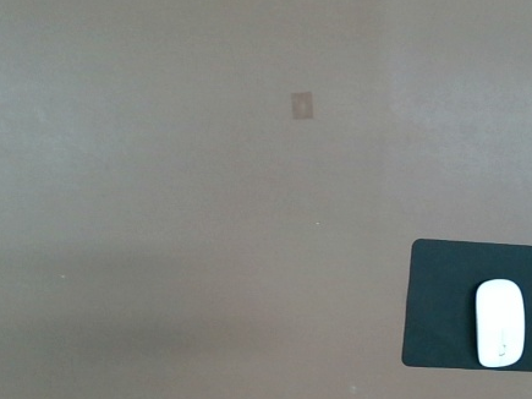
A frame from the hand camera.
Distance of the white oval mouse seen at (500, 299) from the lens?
0.583 m or so.
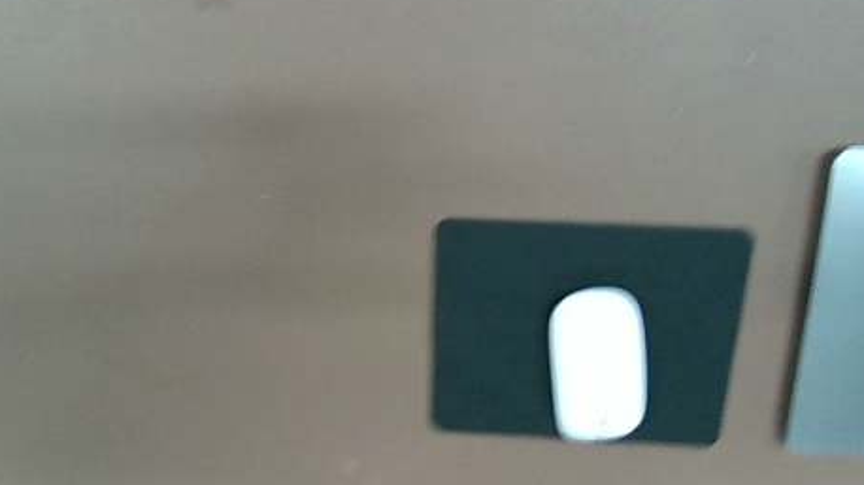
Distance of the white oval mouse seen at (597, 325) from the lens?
0.493 m or so.
